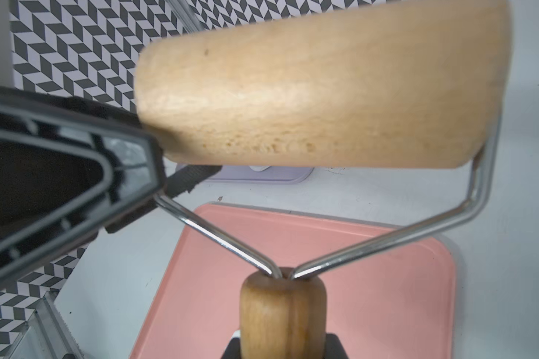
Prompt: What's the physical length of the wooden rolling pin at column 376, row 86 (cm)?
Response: 9.0 centimeters.

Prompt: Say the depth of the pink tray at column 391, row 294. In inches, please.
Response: The pink tray at column 391, row 294 sits about 9.7 inches away.

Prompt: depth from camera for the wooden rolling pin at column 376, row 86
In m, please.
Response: The camera is 0.054 meters from the wooden rolling pin at column 376, row 86.

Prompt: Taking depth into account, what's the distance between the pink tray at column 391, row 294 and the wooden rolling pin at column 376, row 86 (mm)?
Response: About 244 millimeters, straight-line.

